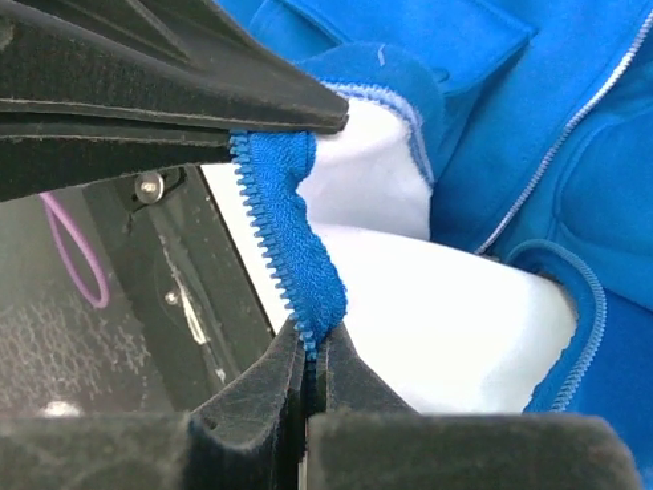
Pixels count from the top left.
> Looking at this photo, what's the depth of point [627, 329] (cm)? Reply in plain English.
The scene depth at point [627, 329] is 27.3cm.
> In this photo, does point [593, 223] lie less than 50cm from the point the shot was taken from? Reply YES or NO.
YES
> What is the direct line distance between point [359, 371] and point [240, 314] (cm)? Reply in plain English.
A string stretched from point [359, 371] to point [240, 314] would measure 36.0cm.
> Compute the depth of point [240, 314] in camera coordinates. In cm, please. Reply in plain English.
Point [240, 314] appears at a camera distance of 44.6cm.
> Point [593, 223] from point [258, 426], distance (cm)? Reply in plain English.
Taking depth into account, point [593, 223] and point [258, 426] are 24.6cm apart.
